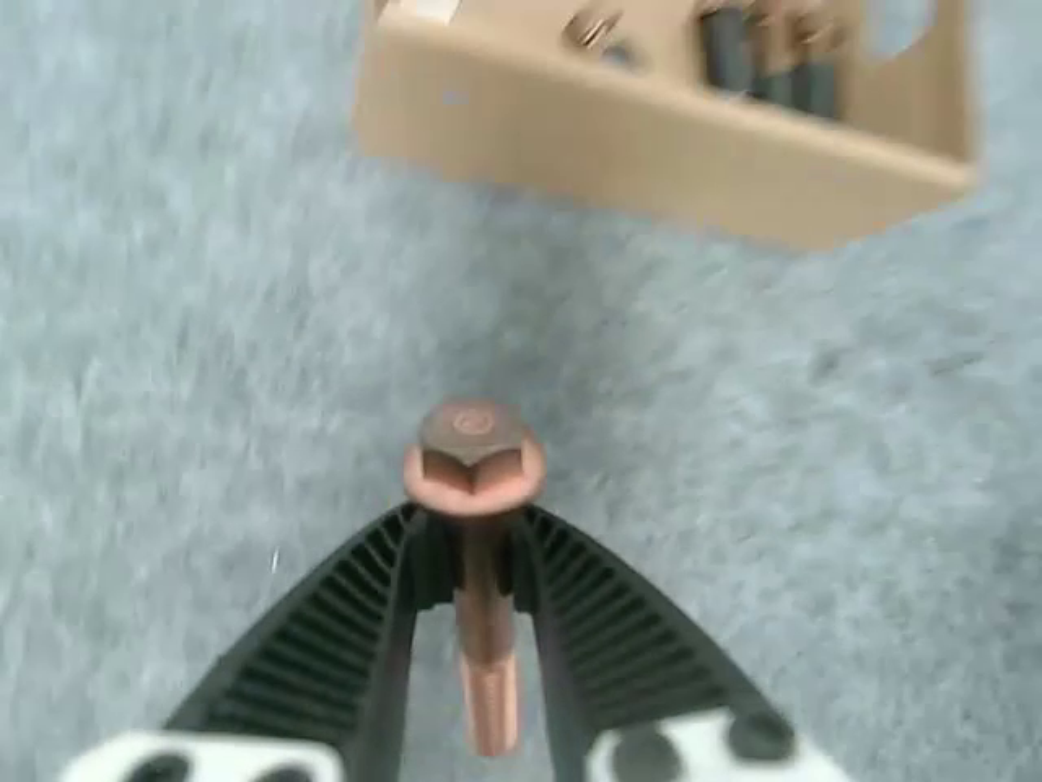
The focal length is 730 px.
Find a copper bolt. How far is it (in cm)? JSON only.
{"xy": [476, 468], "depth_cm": 11.0}
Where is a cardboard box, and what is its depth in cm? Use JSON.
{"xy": [479, 96], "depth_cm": 20.2}
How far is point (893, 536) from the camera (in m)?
0.285
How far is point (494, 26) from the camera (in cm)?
25.6
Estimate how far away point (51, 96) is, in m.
0.212
